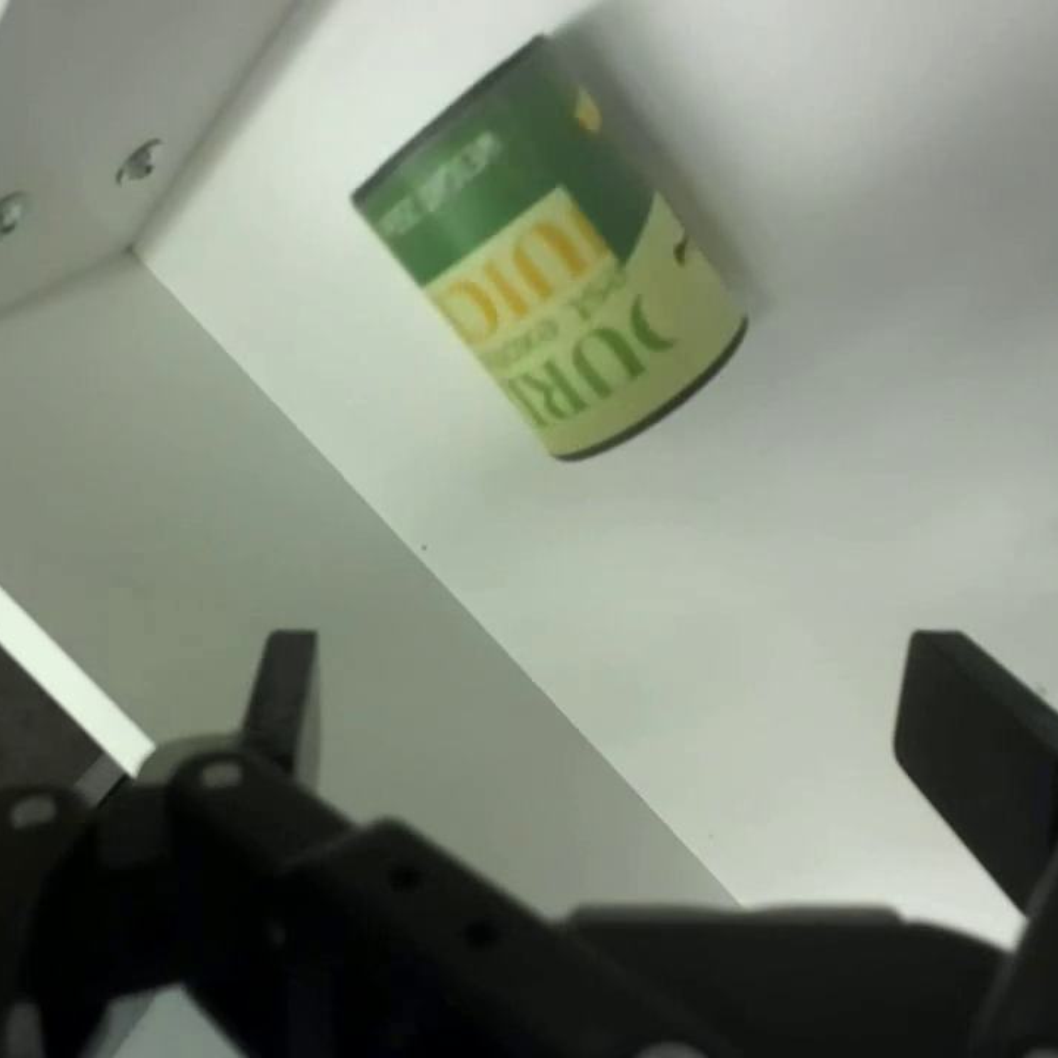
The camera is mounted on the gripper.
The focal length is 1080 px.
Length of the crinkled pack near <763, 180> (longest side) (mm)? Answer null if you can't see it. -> null
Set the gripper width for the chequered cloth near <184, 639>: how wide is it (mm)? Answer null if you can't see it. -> null
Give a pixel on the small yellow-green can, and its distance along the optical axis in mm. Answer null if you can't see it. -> <553, 265>, 173 mm
